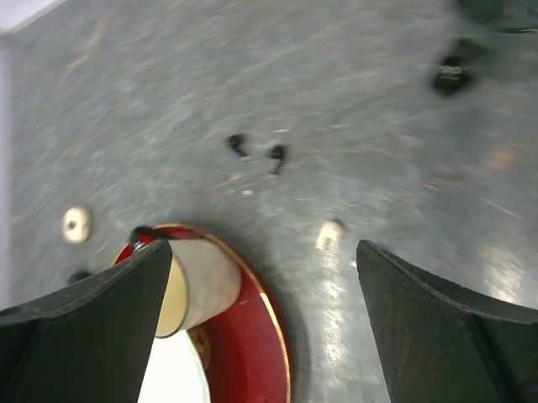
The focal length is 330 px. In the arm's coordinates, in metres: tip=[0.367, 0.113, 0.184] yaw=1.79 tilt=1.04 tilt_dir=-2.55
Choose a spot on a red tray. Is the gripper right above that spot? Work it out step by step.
Red tray: at (239, 344)
Where the gripper would land: (366, 236)
Error right in the image: about -0.141 m
Error up in the image: about -0.120 m
Image right, in the arm's axes = (cos(yaw), sin(yaw)) = (cos(1.79), sin(1.79)) = (-0.217, 0.976)
Image up, in the arm's axes = (-sin(yaw), cos(yaw)) = (-0.976, -0.217)
Move = error right * image right + error up * image up = -0.141 * (-0.217, 0.976) + (-0.120) * (-0.976, -0.217) = (0.148, -0.112) m
New position = tip + move = (0.367, 0.113) + (0.148, -0.112) = (0.515, 0.001) m
Distance to move = sqrt(0.148^2 + (-0.112)^2) = 0.186 m
Lined up (within 0.02 m)? 0.186 >= 0.02, so no
